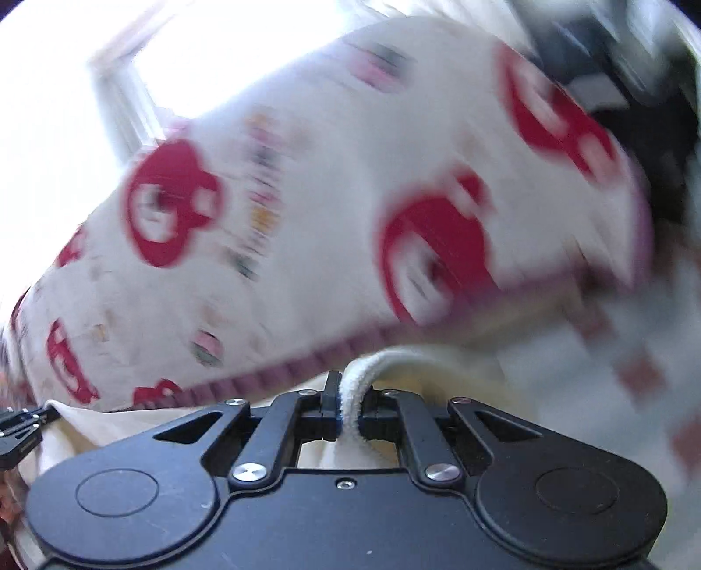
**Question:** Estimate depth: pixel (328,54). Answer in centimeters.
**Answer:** 39.5 cm.

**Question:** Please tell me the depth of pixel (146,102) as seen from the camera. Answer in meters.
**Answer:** 1.842 m.

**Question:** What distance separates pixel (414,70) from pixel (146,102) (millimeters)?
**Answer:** 2479 mm.

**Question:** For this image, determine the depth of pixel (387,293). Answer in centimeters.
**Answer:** 48.2 cm.

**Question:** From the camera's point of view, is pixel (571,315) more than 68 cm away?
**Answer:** No.

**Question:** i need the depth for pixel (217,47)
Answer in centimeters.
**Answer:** 175.3 cm.

